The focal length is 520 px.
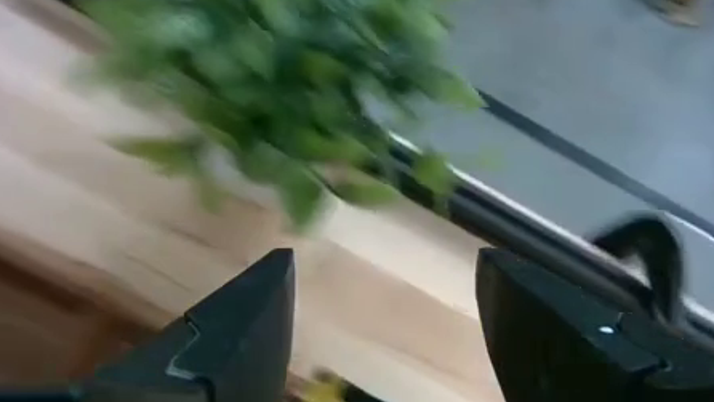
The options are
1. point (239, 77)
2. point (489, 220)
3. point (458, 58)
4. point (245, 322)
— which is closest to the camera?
point (245, 322)

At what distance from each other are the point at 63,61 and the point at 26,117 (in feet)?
0.141

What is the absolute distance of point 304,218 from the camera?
0.192 m

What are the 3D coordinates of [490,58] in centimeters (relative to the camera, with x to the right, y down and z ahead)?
(45.4, -48.6, 176.7)

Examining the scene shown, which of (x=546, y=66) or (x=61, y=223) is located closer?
(x=61, y=223)

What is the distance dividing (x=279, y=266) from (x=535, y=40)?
6.652 feet

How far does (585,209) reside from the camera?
5.225 feet

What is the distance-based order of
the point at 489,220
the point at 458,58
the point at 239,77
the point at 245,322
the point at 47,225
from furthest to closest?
the point at 458,58 → the point at 489,220 → the point at 47,225 → the point at 239,77 → the point at 245,322

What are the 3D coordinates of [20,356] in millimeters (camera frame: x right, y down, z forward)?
(-139, 64, 211)

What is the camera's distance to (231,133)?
7.52 inches

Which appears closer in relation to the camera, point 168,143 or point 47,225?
point 168,143

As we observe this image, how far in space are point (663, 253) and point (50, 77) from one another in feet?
1.253

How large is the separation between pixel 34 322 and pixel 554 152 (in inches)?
64.58

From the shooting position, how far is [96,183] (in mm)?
263

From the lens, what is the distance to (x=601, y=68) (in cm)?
197.3

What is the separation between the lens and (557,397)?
0.255ft

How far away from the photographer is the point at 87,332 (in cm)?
22.5

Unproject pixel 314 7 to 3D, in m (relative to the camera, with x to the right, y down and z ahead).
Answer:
(-0.015, -0.067, 0.179)

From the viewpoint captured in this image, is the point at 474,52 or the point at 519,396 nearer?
the point at 519,396

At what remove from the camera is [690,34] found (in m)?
2.341

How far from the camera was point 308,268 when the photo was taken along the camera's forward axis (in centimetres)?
28.2

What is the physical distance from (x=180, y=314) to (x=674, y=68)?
8.048 ft

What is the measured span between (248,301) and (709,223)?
2.070 metres
